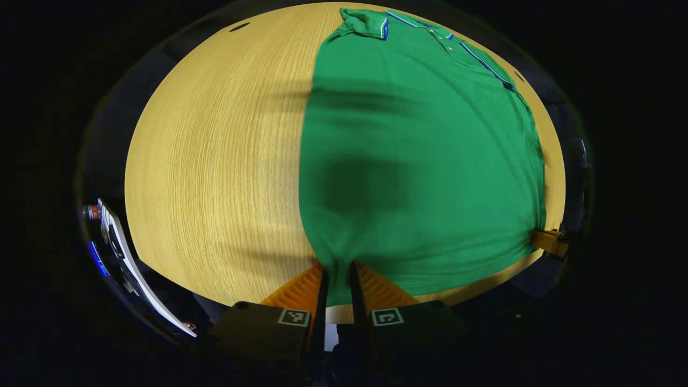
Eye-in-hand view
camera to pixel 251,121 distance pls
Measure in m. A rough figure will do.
0.12 meters
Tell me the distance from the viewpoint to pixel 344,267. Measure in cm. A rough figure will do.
13 centimeters
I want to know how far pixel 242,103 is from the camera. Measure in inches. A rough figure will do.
5 inches
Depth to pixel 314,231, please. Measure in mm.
130 millimeters
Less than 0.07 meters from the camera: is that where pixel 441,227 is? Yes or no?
no
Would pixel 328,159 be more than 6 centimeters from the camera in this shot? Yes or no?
yes
